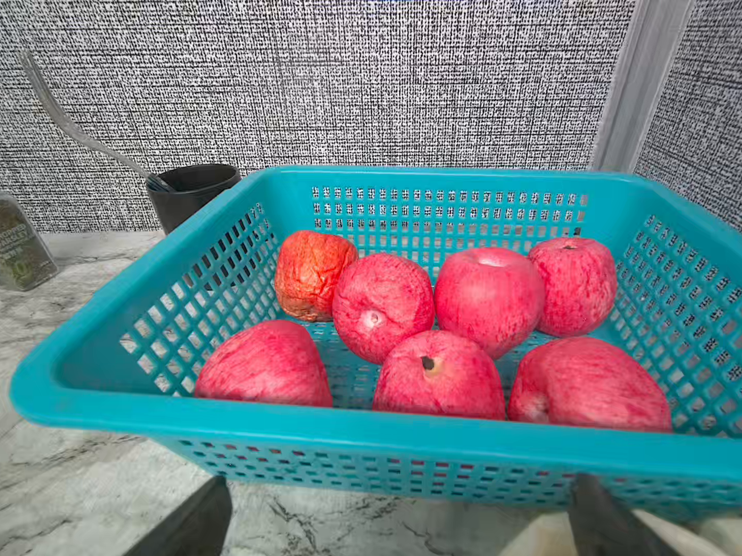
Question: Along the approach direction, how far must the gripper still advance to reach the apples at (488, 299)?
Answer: 14.5cm

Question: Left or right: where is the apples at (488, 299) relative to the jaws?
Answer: right

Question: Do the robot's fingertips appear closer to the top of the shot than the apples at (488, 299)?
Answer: no

